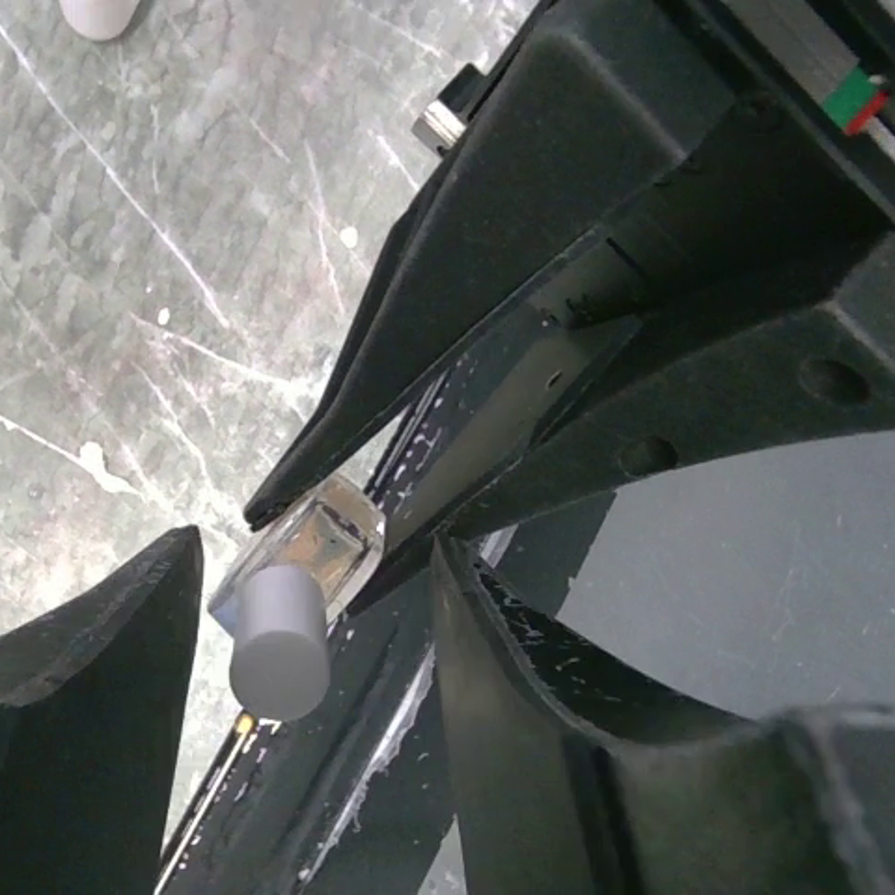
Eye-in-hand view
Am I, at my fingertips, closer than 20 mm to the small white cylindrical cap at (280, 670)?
no
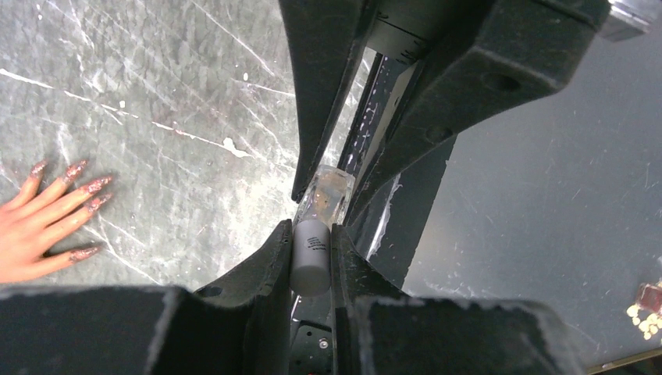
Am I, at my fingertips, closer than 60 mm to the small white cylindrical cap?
yes
